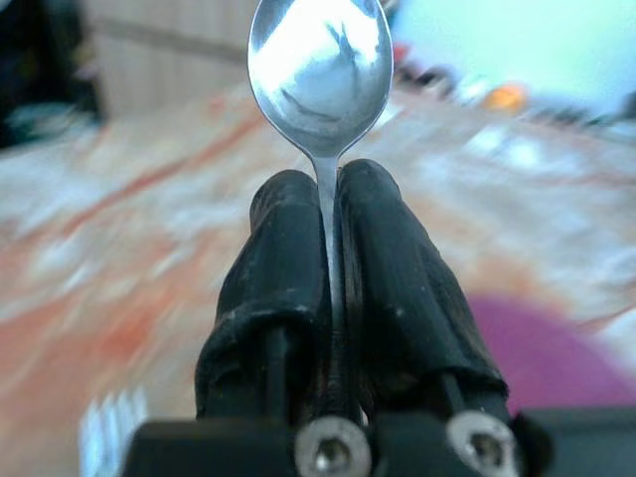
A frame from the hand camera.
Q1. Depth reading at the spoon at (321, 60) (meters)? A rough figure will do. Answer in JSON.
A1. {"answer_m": 0.11}

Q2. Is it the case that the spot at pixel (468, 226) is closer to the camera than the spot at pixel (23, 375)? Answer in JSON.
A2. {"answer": false}

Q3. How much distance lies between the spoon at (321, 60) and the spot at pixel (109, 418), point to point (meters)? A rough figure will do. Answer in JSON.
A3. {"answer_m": 0.17}

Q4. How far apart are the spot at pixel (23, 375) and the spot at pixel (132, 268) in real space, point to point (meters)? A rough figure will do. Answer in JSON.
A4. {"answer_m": 0.09}

